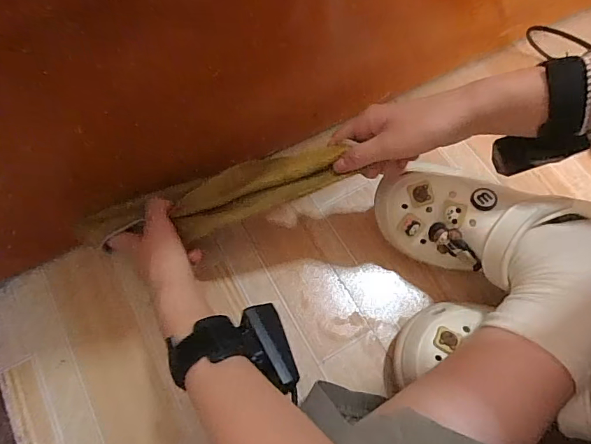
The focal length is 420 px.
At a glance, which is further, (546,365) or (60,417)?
(60,417)

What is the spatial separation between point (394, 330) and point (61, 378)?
326 mm

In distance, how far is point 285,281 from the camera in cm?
44.7

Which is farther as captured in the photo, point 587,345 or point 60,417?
point 60,417

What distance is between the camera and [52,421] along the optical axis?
0.386 meters

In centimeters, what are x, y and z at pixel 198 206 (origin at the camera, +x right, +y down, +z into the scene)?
(-9.0, -1.4, 39.4)

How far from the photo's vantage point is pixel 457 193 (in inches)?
15.53

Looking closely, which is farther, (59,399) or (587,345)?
(59,399)

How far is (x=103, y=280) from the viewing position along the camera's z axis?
0.441 m

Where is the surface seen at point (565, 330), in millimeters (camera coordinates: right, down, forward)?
(195, 78, 307)

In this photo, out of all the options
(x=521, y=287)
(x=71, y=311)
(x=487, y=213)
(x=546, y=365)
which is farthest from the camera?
(x=71, y=311)

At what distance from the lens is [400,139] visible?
1.102 ft

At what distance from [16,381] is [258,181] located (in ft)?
0.965

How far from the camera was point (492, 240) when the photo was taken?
0.372m

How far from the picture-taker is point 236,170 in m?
0.392

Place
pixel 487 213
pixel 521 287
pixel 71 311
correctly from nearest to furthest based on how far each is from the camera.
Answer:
pixel 521 287 < pixel 487 213 < pixel 71 311

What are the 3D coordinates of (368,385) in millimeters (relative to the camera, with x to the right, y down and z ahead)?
(69, 156, 406)

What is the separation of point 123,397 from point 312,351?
0.602ft

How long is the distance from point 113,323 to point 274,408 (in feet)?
0.756

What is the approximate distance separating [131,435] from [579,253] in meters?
0.416

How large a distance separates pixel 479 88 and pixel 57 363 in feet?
1.462

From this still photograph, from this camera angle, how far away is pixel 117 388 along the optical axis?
0.402 meters

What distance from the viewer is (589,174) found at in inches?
20.16
